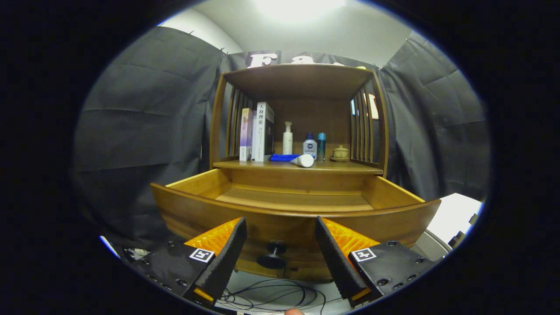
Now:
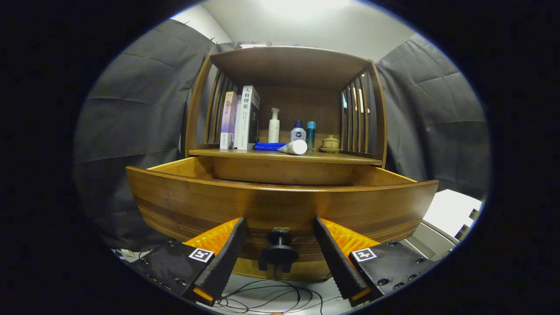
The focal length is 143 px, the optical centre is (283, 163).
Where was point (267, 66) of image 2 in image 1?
[277, 82]
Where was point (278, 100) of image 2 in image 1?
[291, 112]
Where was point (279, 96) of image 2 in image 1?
[292, 109]
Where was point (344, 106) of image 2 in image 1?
[353, 115]
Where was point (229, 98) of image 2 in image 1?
[246, 115]
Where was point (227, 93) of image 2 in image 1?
[243, 110]
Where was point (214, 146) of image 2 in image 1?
[234, 158]
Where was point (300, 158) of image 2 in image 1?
[308, 169]
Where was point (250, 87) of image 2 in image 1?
[263, 104]
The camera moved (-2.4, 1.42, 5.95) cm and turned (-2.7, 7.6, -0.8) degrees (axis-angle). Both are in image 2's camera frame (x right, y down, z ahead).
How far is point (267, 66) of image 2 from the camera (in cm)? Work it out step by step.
Match in image 1: (277, 82)
Lens distortion: too large to triangulate
Depth ≈ 43.2 cm
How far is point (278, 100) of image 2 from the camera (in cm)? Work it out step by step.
Match in image 1: (291, 112)
Lens distortion: too large to triangulate
Depth ≈ 65.0 cm
